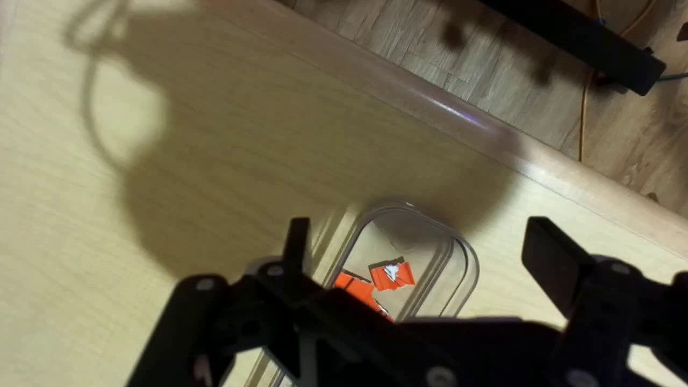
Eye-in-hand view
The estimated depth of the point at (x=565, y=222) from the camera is 27.9 centimeters.
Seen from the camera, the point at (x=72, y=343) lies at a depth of 33.9 centimeters.
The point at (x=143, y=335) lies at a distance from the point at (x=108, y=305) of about 3.7 centimeters.
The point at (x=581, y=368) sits 7.1 centimeters from the camera.
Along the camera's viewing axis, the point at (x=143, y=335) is 33.1 centimeters out.
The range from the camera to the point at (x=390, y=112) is 26.9 centimeters.
